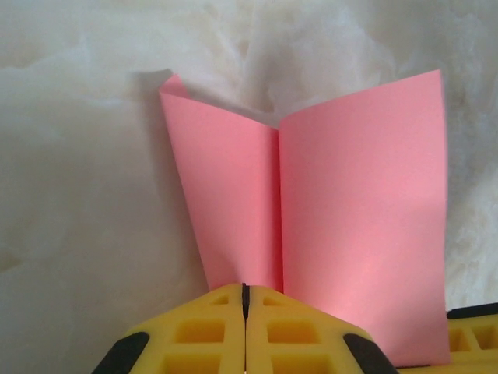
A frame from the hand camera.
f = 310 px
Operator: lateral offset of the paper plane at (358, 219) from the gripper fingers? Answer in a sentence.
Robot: Laterally, the paper plane at (358, 219) lies away from the gripper tips by 3.3 cm to the right.
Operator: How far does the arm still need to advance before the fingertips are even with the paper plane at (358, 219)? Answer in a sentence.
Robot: The gripper's remaining advance to be level with the paper plane at (358, 219) is 0.8 cm.
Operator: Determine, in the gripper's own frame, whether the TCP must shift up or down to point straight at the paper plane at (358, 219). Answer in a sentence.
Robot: To aim directly at the paper plane at (358, 219), the end effector must shift, in its own frame, up.
